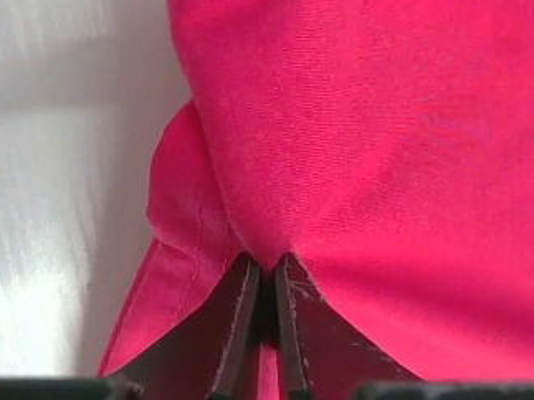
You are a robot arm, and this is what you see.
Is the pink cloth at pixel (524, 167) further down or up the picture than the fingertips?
up

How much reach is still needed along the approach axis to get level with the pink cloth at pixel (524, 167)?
7.2 centimeters

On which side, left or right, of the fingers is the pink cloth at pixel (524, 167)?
right

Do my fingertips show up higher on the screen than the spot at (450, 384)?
yes

